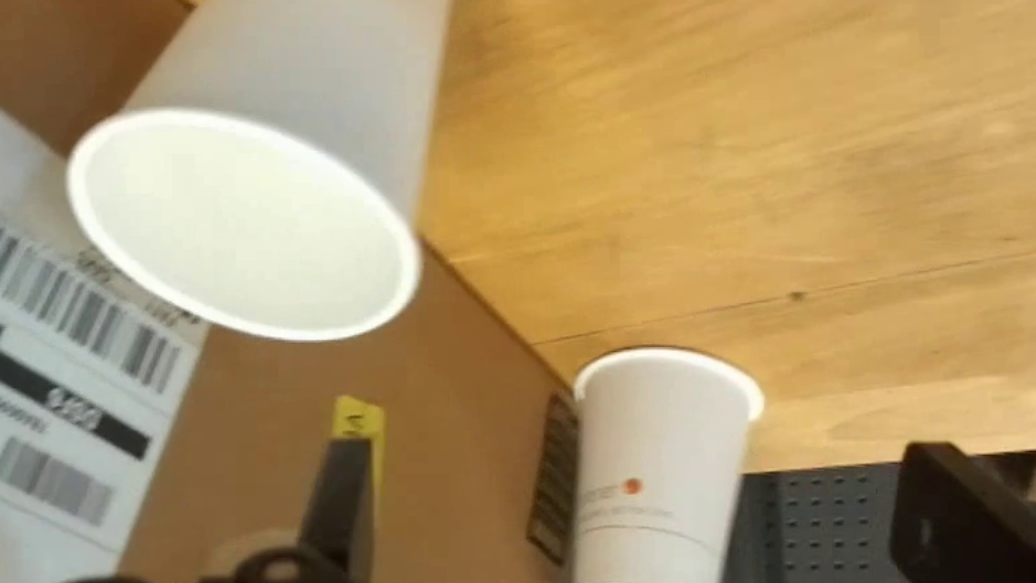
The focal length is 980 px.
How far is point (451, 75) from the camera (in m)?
0.330
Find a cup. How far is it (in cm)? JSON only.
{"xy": [244, 179], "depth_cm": 27.6}
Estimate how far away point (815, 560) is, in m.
1.067
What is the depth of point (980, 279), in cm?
36.2
